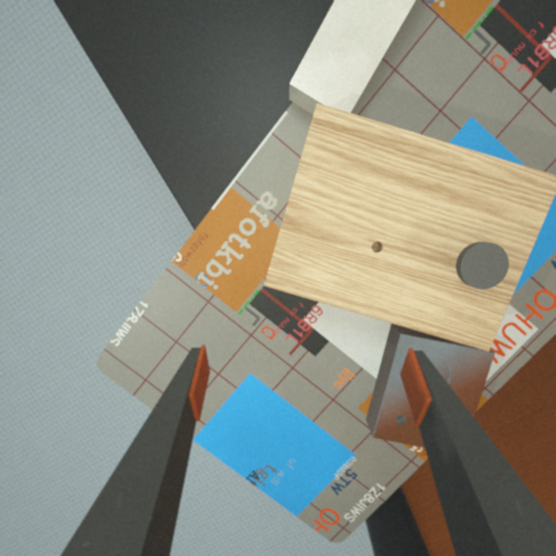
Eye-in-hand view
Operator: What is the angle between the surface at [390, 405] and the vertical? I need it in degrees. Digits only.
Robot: 90
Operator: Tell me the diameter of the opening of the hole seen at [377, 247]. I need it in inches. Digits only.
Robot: 0.4
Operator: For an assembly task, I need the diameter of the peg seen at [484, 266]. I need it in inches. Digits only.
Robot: 1.4
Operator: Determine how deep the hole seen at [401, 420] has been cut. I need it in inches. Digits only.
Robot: 0.4
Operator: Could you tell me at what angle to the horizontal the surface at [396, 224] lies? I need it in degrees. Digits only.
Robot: 0
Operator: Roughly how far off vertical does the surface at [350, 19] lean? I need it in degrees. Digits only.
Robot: 90
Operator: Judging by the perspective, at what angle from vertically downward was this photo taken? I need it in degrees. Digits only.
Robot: 10
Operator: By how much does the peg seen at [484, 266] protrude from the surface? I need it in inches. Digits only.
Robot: 0.3
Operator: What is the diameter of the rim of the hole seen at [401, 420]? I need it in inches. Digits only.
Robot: 0.4
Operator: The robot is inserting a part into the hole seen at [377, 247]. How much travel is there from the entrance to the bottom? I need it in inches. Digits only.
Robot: 0.5
